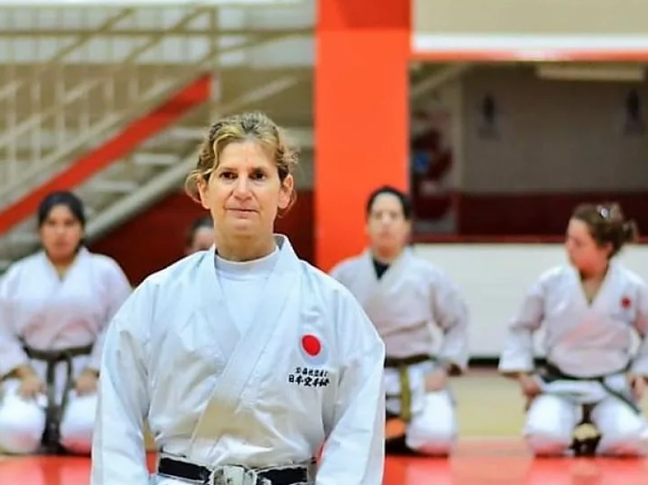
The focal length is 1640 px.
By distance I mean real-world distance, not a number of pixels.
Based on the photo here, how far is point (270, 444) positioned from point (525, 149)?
29.9ft

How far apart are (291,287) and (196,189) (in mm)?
306

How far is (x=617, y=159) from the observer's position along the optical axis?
12299 millimetres

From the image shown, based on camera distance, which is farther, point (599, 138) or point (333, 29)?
point (599, 138)

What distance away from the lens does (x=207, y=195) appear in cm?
348

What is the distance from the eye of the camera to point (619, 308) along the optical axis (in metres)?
7.07

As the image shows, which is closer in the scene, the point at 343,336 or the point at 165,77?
the point at 343,336

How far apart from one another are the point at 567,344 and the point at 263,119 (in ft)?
12.8

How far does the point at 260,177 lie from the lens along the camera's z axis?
342 centimetres

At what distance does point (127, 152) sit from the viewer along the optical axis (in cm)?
1139

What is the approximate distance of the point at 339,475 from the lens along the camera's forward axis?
336 cm

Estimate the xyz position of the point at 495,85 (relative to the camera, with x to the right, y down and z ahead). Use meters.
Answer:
(1.27, -1.17, 12.26)

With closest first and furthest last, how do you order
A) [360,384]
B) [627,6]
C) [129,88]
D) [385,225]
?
[360,384], [385,225], [627,6], [129,88]

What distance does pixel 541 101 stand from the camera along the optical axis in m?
12.3

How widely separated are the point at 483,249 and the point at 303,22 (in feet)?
7.53

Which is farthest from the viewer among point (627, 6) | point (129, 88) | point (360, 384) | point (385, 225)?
point (129, 88)

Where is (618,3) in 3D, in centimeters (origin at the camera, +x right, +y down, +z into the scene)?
(178, -144, 999)

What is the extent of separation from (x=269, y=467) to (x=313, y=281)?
1.35 ft

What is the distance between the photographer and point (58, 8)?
9.99 meters

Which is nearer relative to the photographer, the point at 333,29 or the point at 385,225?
the point at 385,225

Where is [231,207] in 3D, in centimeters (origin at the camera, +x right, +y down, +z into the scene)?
(-19, -7, 342)

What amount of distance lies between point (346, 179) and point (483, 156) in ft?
8.11

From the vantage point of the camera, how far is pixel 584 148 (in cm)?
1229
